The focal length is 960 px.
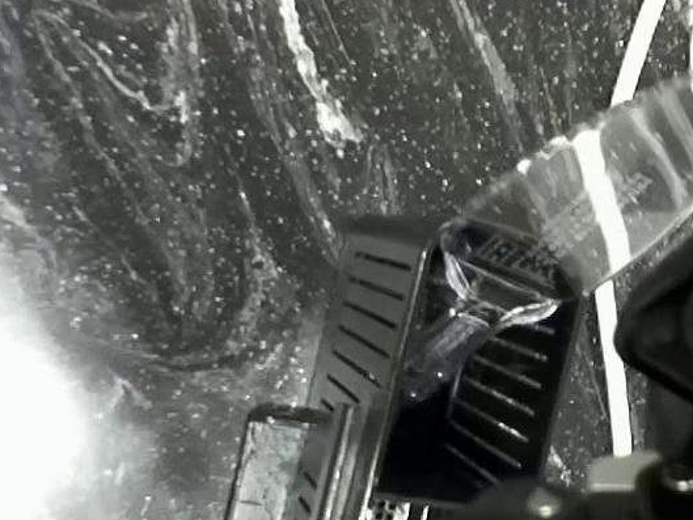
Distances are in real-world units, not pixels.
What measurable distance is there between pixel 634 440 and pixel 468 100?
0.599 ft

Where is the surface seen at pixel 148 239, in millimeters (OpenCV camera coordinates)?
(-75, -7, 403)

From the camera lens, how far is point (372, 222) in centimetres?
40.3

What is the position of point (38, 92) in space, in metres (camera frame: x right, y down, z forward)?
(-0.110, -0.061, 0.392)

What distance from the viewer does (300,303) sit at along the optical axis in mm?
416

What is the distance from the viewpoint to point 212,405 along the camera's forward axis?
16.19 inches

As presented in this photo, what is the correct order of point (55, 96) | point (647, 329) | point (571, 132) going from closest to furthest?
point (647, 329) < point (55, 96) < point (571, 132)

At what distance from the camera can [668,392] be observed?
5.72 inches

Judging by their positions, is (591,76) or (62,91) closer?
(62,91)

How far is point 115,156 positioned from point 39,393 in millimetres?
96

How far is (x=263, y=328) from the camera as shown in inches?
16.27

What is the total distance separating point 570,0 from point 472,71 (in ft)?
0.19

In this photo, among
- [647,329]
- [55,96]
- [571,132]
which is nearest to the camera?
[647,329]

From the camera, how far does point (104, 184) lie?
39.8 centimetres

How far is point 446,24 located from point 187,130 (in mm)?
117

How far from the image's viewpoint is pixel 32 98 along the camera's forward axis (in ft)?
1.29

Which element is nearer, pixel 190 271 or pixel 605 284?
pixel 190 271

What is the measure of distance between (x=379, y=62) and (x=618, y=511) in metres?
0.32

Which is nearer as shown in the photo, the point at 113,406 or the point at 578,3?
the point at 113,406

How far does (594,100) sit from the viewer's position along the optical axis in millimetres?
438

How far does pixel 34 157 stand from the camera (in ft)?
1.29

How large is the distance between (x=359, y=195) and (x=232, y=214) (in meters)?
0.05

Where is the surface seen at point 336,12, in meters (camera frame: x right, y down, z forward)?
(-0.003, -0.101, 0.413)
